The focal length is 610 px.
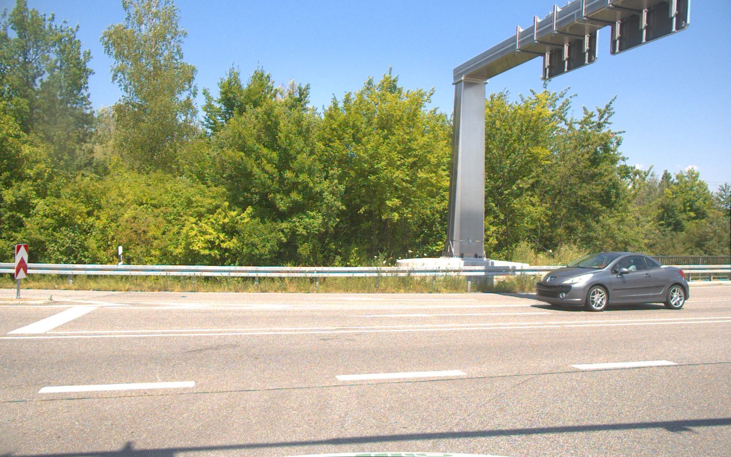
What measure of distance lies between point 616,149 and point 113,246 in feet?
90.1

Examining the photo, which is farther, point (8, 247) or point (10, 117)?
point (10, 117)

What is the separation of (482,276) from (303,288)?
6.82 m

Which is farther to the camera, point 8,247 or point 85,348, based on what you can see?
point 8,247

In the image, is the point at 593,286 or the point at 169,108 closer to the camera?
the point at 593,286

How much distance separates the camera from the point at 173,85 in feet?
101

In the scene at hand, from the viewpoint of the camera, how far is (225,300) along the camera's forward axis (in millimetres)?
16107

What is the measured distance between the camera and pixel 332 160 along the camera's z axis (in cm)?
2549

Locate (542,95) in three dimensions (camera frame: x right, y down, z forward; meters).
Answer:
(8.38, -6.02, 30.07)

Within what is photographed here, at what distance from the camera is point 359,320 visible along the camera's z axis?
1187 cm

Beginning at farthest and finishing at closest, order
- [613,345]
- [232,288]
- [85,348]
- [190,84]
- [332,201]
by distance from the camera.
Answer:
[190,84], [332,201], [232,288], [613,345], [85,348]

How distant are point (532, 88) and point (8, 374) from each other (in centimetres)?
3122

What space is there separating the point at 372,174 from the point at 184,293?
895 cm

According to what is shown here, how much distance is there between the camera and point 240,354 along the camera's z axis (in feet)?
26.0

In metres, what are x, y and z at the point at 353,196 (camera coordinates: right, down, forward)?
(-0.68, -1.03, 23.34)

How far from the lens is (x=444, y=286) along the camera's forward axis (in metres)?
20.9

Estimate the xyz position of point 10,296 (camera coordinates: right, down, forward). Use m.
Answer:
(-9.64, 1.83, 16.44)

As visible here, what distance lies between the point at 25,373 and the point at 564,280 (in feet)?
39.4

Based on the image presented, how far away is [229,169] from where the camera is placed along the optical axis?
2658 cm

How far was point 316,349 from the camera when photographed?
8427 mm

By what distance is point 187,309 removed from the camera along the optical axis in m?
13.6

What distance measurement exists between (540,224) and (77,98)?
21752 millimetres

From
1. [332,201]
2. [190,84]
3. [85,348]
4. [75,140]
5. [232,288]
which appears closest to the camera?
[85,348]
